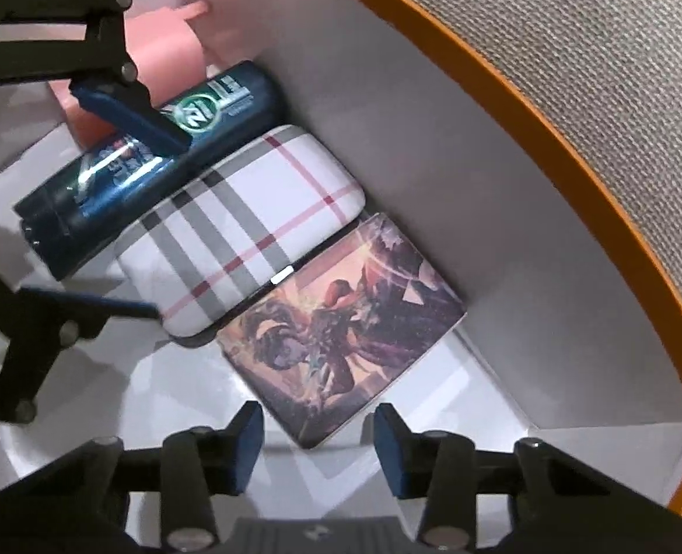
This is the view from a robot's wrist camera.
Of the plaid case at (245,231) and the point at (241,458), which has the smaller depth? -> point at (241,458)
Distance from camera to the point at (87,379): does it exceed 30cm? -> No
Let me know the depth of the point at (579,433). Answer in centimetres. Roughly is fine. Leave out the unit. -> 14
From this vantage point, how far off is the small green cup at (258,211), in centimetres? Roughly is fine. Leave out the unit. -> No small green cup visible
